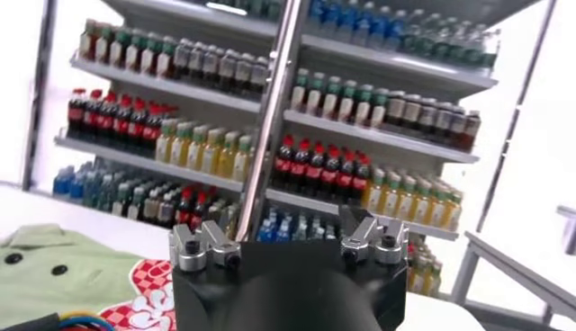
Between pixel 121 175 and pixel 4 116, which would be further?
pixel 4 116

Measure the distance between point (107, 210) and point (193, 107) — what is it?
65.9 cm

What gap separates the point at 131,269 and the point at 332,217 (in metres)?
1.27

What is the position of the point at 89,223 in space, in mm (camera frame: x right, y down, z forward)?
(-335, 90, 491)

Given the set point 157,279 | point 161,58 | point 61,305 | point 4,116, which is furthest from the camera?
point 4,116

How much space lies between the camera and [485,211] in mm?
1214

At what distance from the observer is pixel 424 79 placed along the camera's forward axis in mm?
1433

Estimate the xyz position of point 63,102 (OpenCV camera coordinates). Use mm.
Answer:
(-1571, -455, 2039)

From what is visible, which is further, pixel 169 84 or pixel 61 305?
pixel 169 84

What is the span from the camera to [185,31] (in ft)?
5.13

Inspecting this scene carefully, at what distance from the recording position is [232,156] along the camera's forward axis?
134.9 cm

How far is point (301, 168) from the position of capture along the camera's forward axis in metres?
1.34

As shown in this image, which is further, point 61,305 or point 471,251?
point 471,251

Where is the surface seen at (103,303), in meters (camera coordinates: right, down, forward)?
(-0.205, 0.147, 0.324)

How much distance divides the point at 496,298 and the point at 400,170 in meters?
1.26

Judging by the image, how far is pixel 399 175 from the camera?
53.11 inches

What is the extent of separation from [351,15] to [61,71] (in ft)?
6.41

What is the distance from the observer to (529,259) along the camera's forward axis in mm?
963

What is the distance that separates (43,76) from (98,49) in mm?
1049

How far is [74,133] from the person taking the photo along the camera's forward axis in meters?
1.37

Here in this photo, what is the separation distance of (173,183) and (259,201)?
0.59 m

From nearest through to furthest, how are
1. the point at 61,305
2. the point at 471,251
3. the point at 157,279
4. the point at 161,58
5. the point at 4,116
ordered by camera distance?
the point at 61,305 → the point at 157,279 → the point at 471,251 → the point at 161,58 → the point at 4,116

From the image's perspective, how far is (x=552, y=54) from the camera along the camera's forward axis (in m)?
1.74
